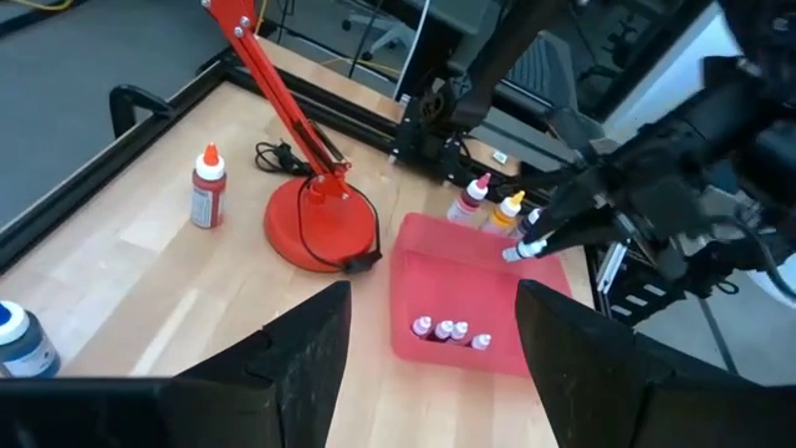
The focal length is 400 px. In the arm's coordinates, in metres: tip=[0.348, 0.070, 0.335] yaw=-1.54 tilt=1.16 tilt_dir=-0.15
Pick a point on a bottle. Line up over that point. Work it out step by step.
Bottle: pixel (519, 253)
Going straight down, the gripper lands: below the image
Offset right in the image ≈ 0.170 m
Offset up in the image ≈ 0.192 m
Image right, in the arm's axes = (cos(yaw), sin(yaw)) = (cos(-1.54), sin(-1.54)) = (0.031, -1.000)
Image up, in the arm's axes = (-sin(yaw), cos(yaw)) = (1.000, 0.031)
Move = offset right * image right + offset up * image up = 0.170 * (0.031, -1.000) + 0.192 * (1.000, 0.031) = (0.197, -0.164) m
Target = tip + move = (0.348, 0.070) + (0.197, -0.164) = (0.545, -0.094) m
Distance to move = sqrt(0.197^2 + (-0.164)^2) = 0.256 m
Already lined up (within 0.02 m)? 0.256 >= 0.02, so no
